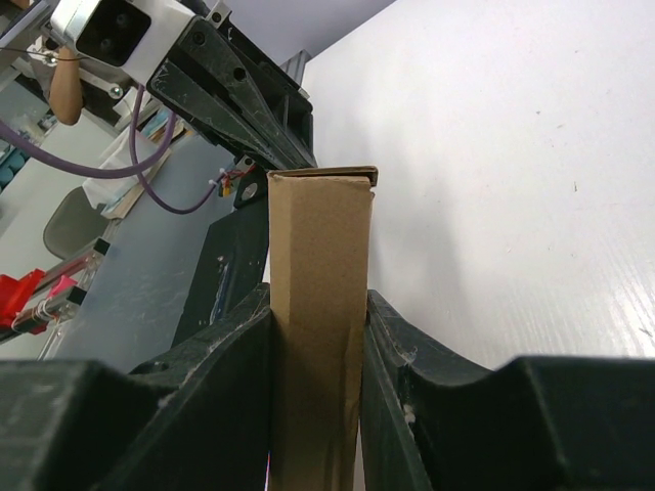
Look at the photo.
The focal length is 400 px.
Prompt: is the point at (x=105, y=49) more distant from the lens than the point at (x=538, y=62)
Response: No

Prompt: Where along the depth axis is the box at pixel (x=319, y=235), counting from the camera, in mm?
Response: 111 mm

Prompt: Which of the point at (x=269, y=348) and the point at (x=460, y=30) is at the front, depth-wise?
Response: The point at (x=269, y=348)

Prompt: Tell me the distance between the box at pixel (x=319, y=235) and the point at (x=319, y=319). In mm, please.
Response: 23 mm

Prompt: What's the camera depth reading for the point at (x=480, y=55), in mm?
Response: 427 mm

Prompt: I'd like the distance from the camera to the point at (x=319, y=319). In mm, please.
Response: 113 mm

